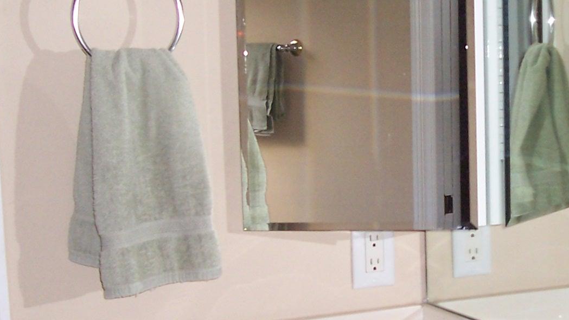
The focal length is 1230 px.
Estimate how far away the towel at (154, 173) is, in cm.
177.9
